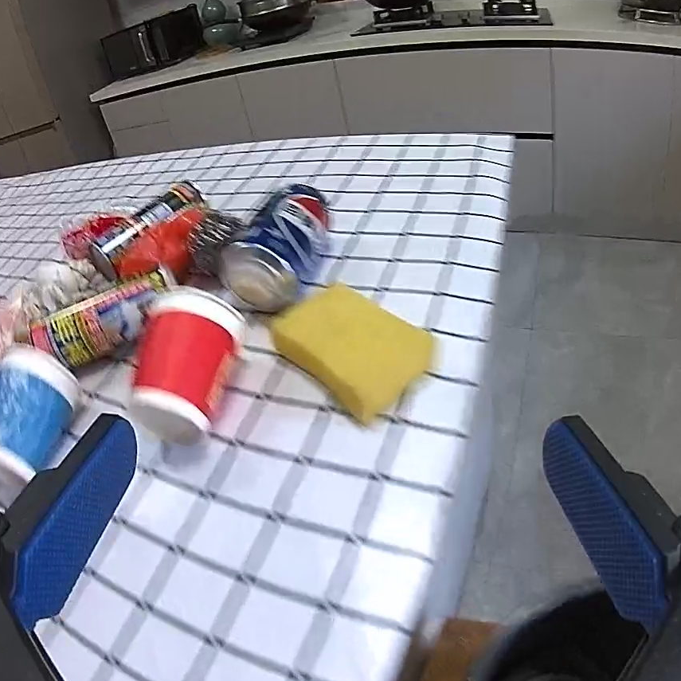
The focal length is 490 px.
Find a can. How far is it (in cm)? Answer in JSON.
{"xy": [268, 263], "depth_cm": 33.8}
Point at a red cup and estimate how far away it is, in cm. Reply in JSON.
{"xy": [189, 349], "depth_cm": 27.6}
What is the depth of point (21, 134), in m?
2.160
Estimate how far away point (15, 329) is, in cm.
34.5
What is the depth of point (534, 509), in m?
0.978
